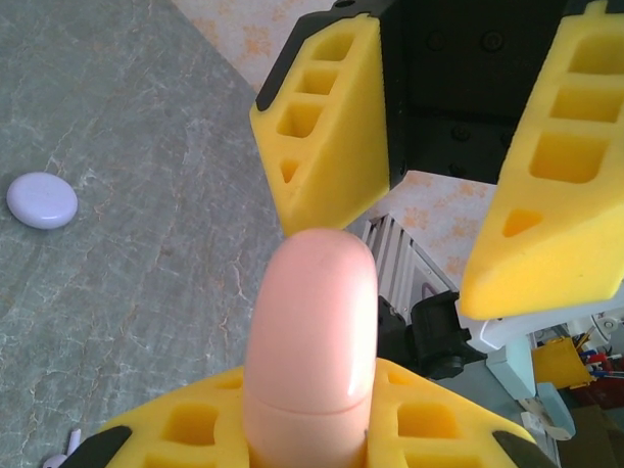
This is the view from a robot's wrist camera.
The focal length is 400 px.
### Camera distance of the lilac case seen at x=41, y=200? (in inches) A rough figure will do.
around 12 inches

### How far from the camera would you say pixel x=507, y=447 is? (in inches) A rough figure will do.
around 2 inches

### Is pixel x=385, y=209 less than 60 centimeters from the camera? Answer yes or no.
no

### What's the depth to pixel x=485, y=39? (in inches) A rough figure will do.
around 4 inches

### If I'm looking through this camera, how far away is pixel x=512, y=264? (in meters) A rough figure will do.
around 0.07 meters

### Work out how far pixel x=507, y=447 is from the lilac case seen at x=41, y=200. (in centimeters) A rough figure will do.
around 36 centimeters

